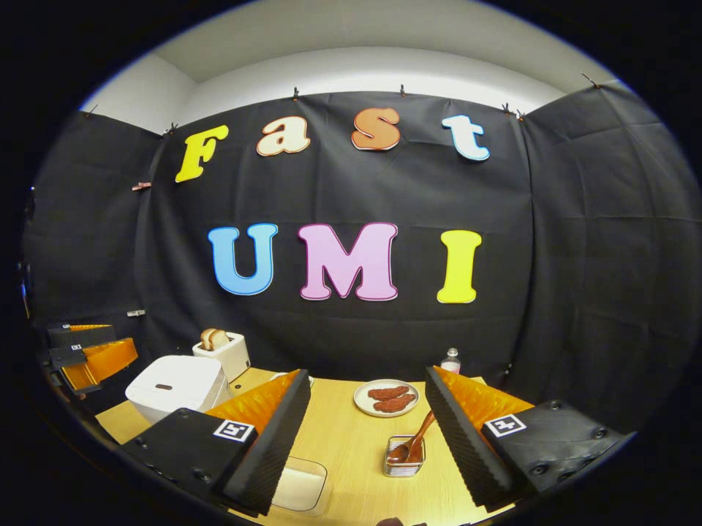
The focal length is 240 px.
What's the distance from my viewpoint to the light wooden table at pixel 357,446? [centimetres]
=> 39.2
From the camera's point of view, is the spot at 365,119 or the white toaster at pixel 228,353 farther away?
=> spot at 365,119
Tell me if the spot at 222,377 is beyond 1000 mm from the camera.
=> no
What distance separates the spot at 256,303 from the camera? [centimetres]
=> 86.9
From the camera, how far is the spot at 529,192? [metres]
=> 0.773
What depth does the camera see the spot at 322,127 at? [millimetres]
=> 835
